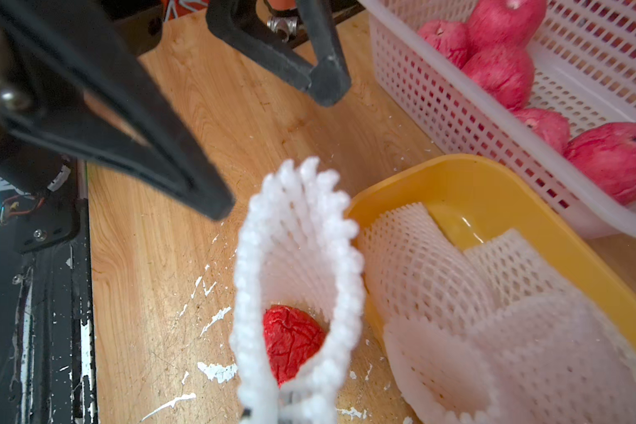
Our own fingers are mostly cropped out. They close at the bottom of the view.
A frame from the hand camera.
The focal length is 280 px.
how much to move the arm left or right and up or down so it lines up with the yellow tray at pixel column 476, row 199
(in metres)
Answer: right by 0.182 meters, up by 0.006 meters
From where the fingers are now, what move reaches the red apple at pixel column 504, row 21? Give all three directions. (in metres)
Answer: right by 0.251 meters, up by 0.156 meters, forward by 0.323 meters
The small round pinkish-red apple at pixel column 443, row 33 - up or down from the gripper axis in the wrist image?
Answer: up
